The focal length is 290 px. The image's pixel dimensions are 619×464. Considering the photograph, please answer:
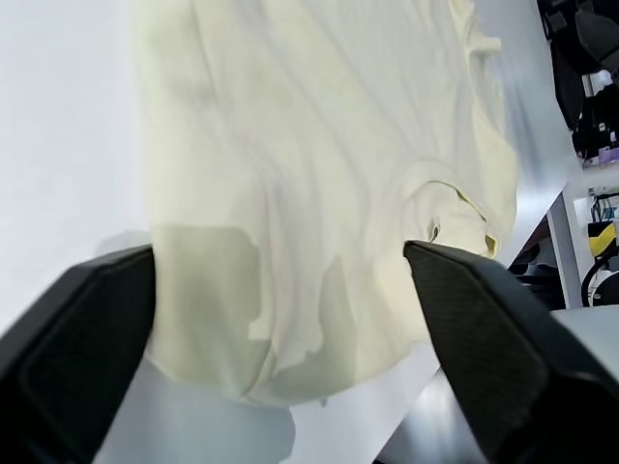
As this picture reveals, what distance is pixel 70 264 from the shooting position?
0.281 feet

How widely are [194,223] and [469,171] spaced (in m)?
0.243

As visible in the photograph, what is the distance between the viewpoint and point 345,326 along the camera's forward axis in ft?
0.448

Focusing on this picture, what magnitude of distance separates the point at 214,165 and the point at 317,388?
0.095m

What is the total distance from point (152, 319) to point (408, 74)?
226mm

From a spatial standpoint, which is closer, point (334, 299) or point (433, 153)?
point (334, 299)

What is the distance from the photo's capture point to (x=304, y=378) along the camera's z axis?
0.114 m

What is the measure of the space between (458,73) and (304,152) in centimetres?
23.9

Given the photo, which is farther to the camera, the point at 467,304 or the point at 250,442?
the point at 250,442

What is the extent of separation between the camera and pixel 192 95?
96mm

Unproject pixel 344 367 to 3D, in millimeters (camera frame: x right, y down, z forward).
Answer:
(16, 55, 132)

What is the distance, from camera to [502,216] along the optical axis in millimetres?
276

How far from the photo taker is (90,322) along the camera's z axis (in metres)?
0.063

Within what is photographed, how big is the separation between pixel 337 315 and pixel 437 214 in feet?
0.396

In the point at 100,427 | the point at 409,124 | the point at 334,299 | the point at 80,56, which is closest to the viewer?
the point at 100,427

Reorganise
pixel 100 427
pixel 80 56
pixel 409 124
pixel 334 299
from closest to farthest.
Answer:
pixel 100 427, pixel 80 56, pixel 334 299, pixel 409 124

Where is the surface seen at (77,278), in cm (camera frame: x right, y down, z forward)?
(-5.1, 0.7, 6.4)

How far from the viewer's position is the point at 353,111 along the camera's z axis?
164 mm

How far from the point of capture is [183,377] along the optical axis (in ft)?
0.285

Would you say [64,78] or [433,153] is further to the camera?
[433,153]

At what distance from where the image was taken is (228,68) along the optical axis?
0.346 feet

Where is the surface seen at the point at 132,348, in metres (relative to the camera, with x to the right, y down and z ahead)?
(-0.045, 0.026, 0.075)

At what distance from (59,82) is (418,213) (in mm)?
182
